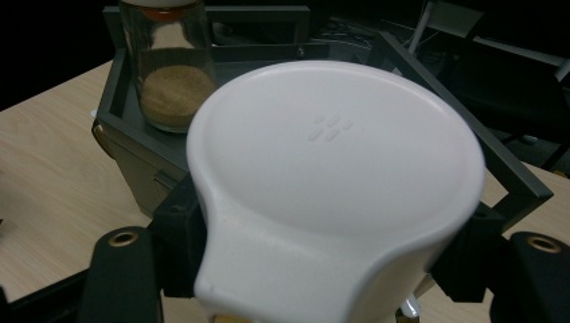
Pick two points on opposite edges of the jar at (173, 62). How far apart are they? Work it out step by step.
Physical span ≈ 5.1 cm
Opposite edges: (132, 70), (211, 55)
Apparent span = sqrt((211 - 132)^2 + (70 - 55)^2) = 80 px
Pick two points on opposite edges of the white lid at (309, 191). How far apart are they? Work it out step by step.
Physical span ≈ 6.4 cm
Opposite edges: (199, 191), (480, 191)
Apparent span = 480 - 199 = 281 px
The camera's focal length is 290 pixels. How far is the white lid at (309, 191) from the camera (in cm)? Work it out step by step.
Depth = focal length * physical span / apparent span = 290 * 6.4 / 281 = 6.6 cm
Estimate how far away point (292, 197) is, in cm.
6.4
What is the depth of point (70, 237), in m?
0.278
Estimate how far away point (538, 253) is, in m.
0.062
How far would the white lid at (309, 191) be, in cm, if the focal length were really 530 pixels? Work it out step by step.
Depth = focal length * physical span / apparent span = 530 * 6.4 / 281 = 12.1 cm
